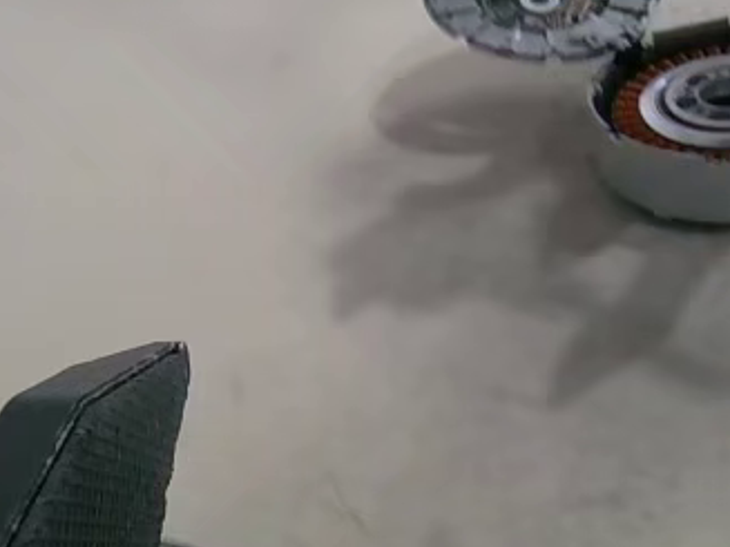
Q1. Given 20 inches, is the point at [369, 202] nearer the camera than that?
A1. Yes.

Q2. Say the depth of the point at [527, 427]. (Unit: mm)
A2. About 227 millimetres.

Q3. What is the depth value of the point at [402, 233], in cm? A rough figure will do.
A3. About 30 centimetres.

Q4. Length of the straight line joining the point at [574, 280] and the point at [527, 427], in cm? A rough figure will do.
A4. About 6 centimetres.

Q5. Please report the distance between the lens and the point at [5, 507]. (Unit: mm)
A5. About 65 millimetres.

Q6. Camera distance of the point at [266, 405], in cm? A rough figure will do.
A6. About 25 centimetres.

